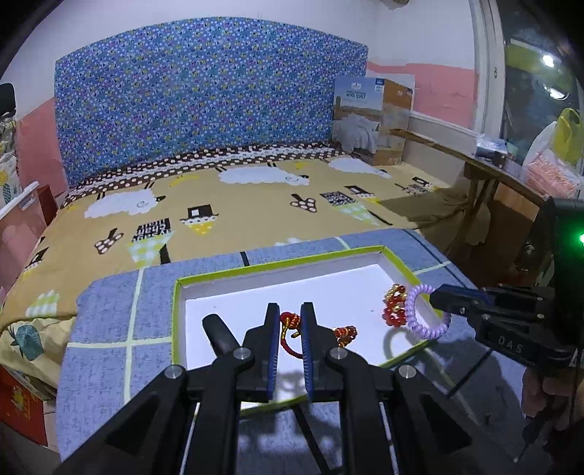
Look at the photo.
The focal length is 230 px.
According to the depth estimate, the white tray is 0.28 m from the camera.
